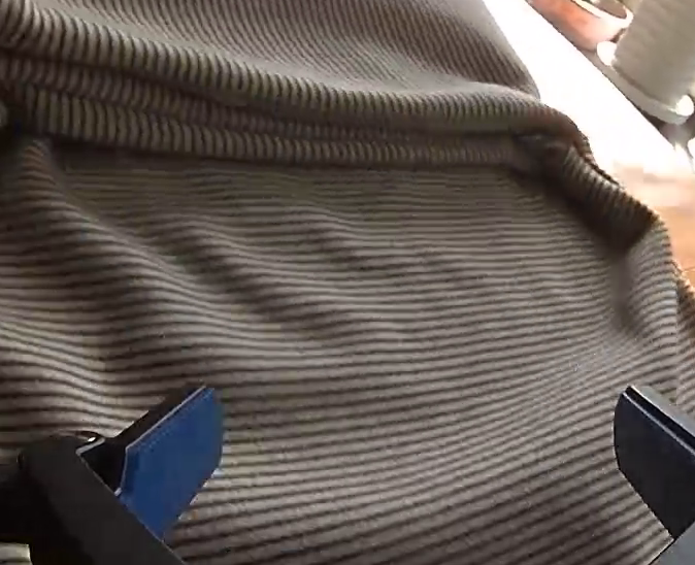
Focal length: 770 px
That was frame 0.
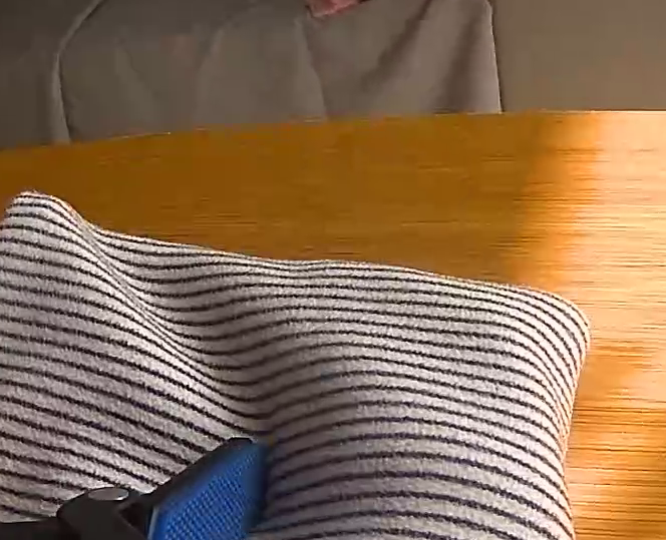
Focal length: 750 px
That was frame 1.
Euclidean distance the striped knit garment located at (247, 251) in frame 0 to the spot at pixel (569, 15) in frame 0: 218.8 cm
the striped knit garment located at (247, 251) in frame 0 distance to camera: 23.5 cm
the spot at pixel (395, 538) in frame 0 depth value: 18.0 cm
